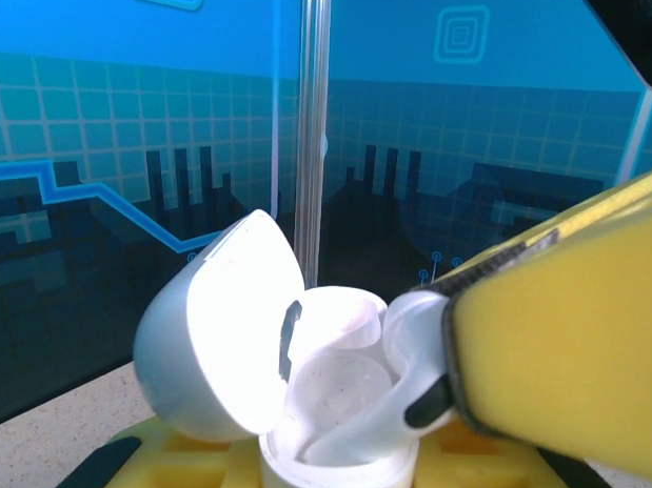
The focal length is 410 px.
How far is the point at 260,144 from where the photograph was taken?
71.1 cm

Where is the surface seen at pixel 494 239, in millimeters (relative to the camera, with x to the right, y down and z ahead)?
(262, -7, 634)

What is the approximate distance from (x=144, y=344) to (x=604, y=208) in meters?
0.080

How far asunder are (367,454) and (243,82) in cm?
67.1

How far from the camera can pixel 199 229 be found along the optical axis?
652mm

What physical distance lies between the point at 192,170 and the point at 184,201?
0.047 metres

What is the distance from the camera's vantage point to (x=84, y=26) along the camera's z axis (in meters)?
0.459

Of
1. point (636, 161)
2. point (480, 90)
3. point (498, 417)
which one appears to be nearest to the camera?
point (498, 417)

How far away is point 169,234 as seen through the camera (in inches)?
23.92

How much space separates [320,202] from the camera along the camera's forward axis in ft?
2.671

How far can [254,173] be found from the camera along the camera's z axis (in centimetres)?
71.6

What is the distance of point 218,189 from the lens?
66.2 centimetres

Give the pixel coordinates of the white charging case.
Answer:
(340, 482)

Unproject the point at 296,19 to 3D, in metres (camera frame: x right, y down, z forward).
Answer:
(-0.051, -0.389, 0.706)

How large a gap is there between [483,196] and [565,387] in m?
0.634

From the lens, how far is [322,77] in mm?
734

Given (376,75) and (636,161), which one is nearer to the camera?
(636,161)

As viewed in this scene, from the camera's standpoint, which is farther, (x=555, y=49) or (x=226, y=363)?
(x=555, y=49)
